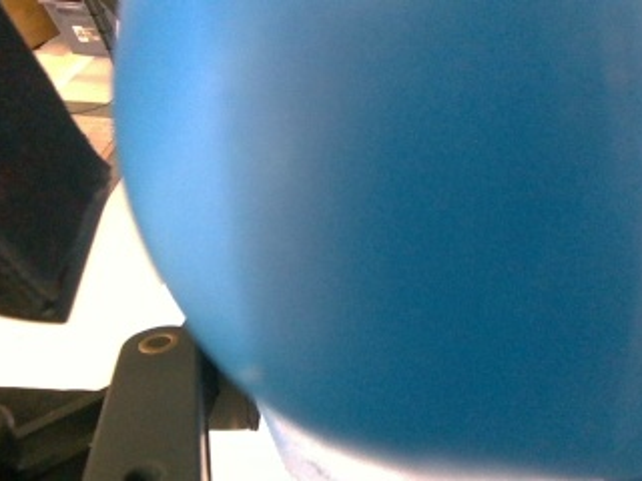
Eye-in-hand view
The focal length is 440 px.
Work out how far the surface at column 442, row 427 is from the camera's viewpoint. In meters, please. 0.06 m
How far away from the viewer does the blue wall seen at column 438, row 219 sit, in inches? 2 in
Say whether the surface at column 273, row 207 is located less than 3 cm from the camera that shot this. No
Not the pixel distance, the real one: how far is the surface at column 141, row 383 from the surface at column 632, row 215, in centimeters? 7 cm
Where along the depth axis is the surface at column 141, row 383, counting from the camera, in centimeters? 7 cm
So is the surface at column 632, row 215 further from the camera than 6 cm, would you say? No
